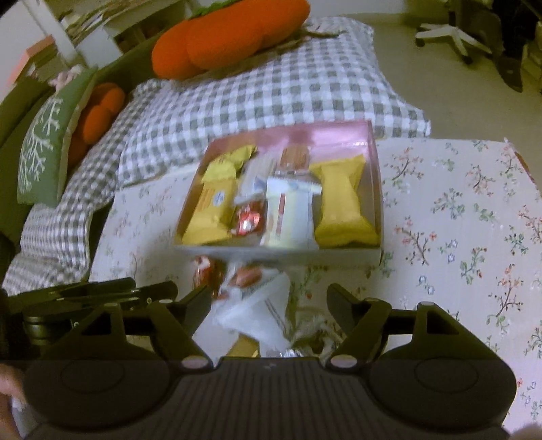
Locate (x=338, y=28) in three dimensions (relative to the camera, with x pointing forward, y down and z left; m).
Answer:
(0.442, -0.483, -0.170)

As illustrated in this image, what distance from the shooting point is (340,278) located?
0.264 metres

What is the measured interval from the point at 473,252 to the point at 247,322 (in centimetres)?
26.5

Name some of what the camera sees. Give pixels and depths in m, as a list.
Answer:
- white packet (261, 315): 0.220 m

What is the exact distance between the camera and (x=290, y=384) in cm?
4.8

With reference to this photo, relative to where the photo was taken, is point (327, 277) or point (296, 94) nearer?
point (327, 277)

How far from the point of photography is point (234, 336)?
273 millimetres

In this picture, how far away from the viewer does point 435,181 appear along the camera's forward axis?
280mm

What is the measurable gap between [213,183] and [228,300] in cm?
17.2

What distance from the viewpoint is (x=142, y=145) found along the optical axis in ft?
1.453

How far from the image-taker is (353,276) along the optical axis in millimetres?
260

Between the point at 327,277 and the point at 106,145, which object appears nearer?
the point at 327,277

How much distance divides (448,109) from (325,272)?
101.5 centimetres

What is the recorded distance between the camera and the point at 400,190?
29.1 centimetres

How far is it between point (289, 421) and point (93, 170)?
638mm

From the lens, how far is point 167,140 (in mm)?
425

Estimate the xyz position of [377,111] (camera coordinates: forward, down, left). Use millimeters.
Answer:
(324, -178, -165)
